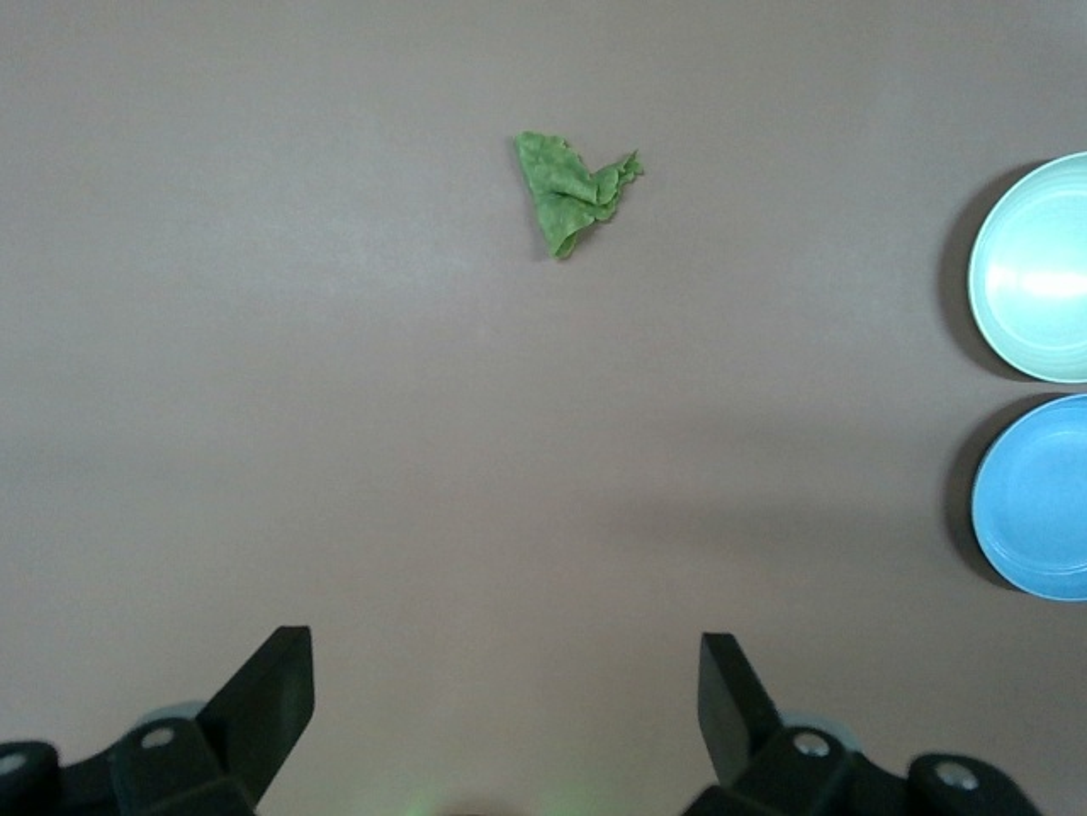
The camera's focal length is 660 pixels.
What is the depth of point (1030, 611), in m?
0.644
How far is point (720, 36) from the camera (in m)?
0.578
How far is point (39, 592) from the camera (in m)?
0.668
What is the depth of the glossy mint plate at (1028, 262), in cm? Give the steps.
Physical size: about 17.3 cm
Opposite edges: (1027, 175), (1027, 373)
Apparent size = 373 - 175 = 198 px
Depth = focal length * physical size / apparent size = 660 * 17.3 / 198 = 57.7 cm
